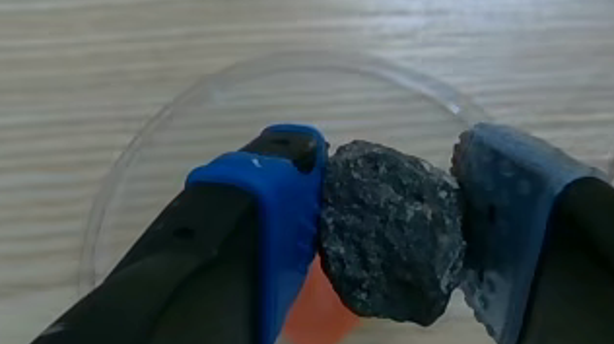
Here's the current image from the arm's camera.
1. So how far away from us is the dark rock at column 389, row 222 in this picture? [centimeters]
13
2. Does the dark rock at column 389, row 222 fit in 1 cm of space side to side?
Nope
